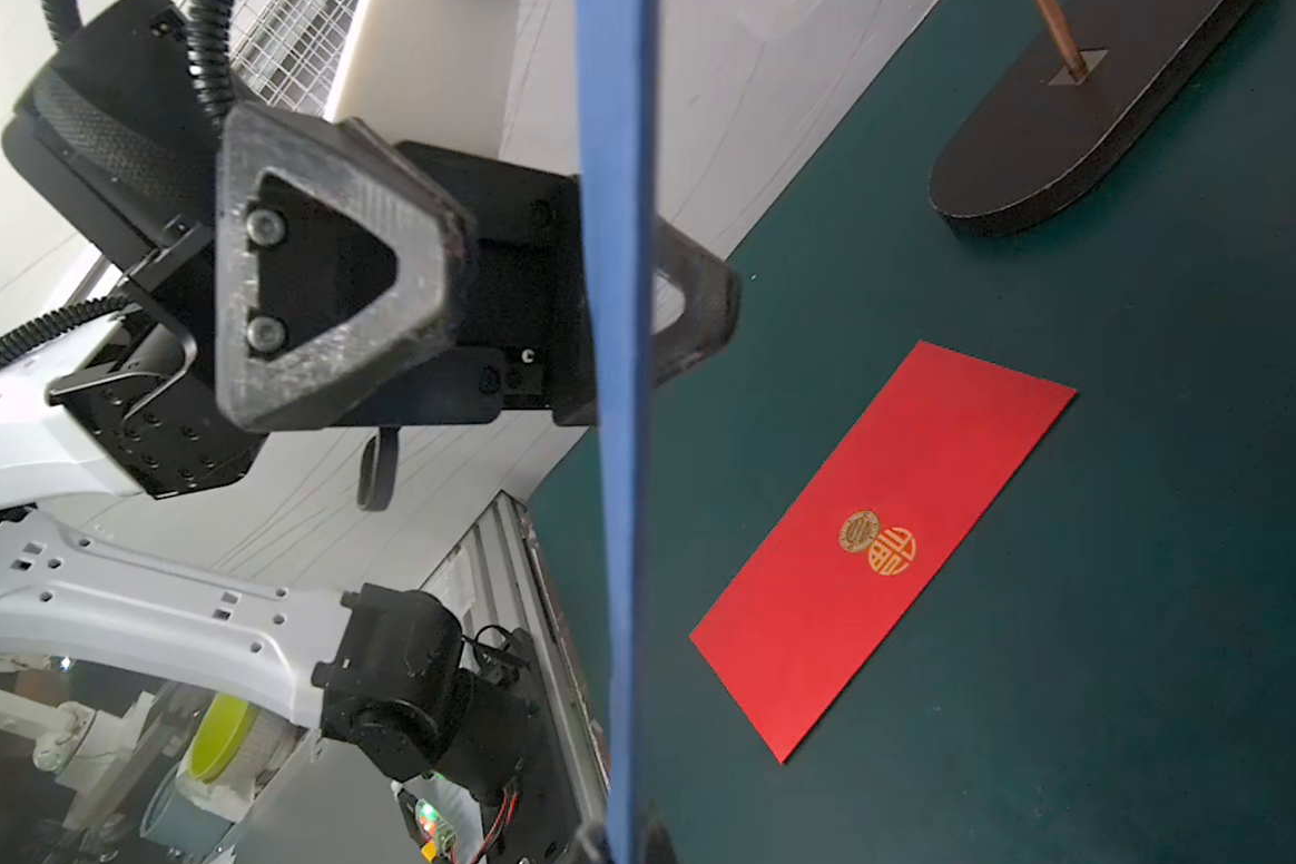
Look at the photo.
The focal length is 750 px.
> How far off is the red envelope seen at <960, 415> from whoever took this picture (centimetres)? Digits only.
37.4
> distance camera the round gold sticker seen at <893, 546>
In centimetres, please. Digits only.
36.3
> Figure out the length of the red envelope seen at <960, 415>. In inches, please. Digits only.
8.1
